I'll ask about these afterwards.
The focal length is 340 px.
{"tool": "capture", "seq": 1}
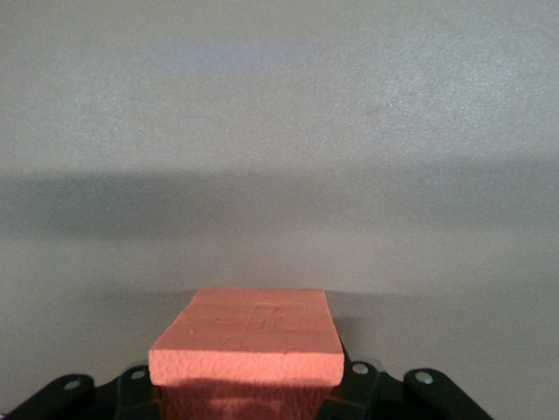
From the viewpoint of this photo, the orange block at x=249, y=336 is 4.3 inches away.
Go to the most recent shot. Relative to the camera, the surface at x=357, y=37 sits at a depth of 5.5 inches.
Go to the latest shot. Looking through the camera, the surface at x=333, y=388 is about 4.0 inches away.
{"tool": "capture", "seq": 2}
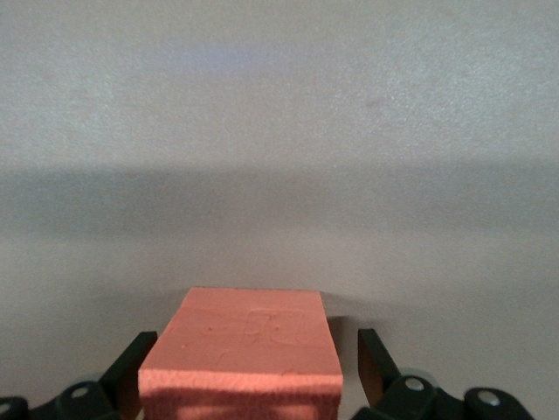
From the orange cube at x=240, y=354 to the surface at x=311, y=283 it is 2.2 inches.
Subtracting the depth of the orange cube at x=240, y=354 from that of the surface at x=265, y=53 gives 1.2 inches.
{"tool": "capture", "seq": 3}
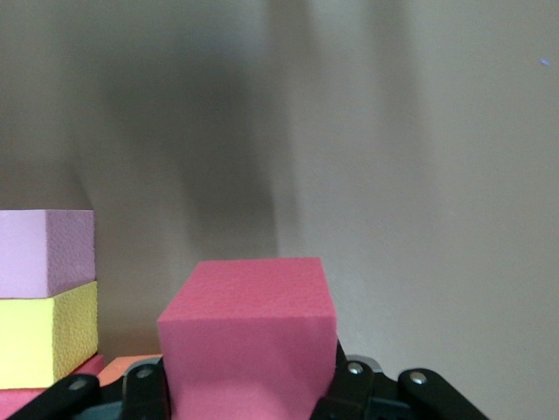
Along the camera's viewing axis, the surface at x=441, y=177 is 11.6 inches out.
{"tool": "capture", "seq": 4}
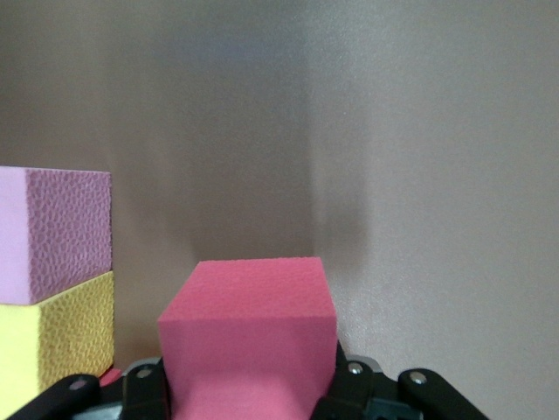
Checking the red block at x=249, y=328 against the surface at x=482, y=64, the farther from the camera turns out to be the surface at x=482, y=64.
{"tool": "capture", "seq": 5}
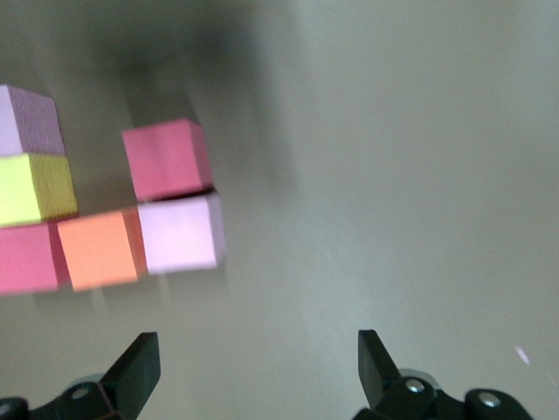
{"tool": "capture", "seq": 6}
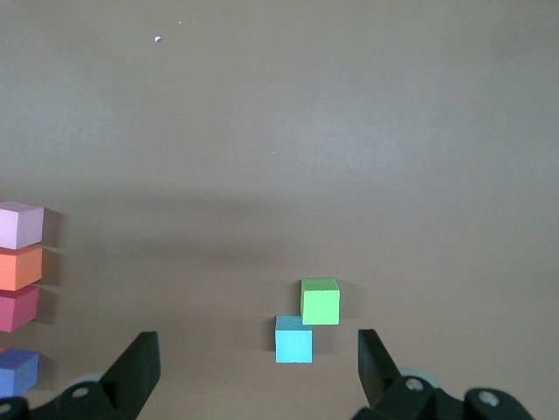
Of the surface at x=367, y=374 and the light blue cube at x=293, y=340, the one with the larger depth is the light blue cube at x=293, y=340.
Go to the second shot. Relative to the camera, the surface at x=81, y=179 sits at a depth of 5.8 inches.
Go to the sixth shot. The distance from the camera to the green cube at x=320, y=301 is 21.8 inches.
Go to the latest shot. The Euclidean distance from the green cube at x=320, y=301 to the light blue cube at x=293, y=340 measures 3.3 inches.
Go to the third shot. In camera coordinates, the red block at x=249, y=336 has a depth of 4.2 inches.
